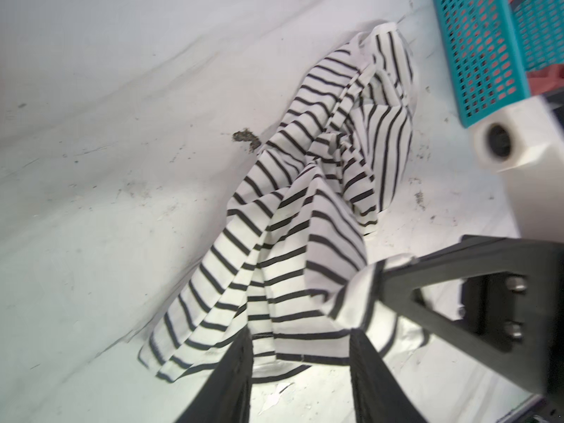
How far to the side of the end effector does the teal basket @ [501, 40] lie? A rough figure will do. That's 0.26 m to the right.
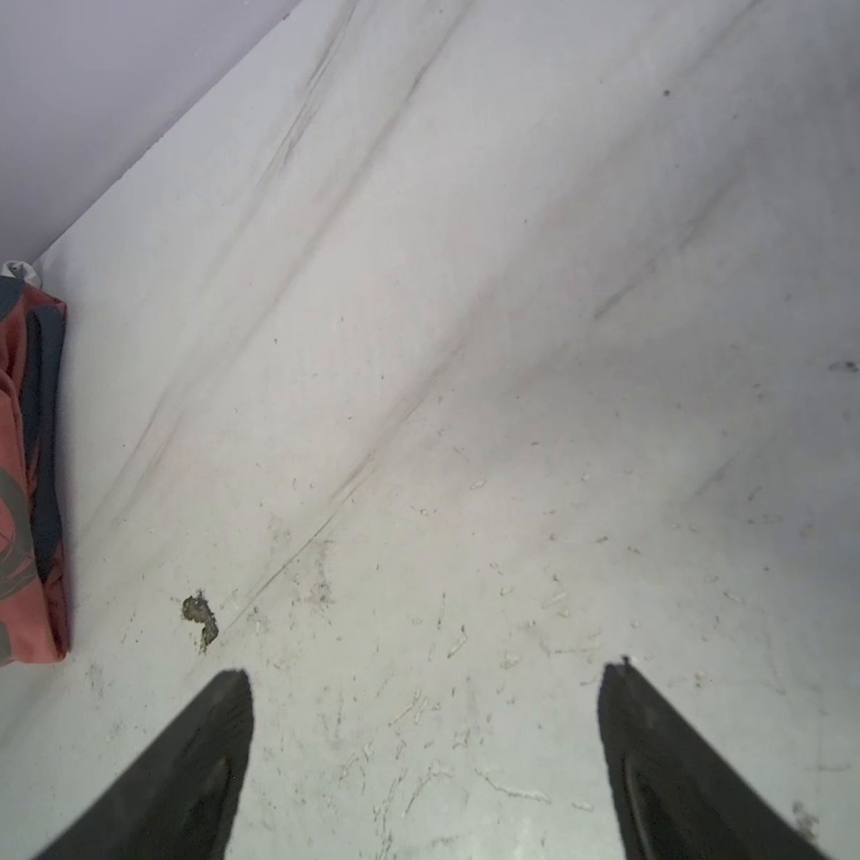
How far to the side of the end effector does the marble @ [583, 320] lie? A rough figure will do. That's 0.05 m to the right.
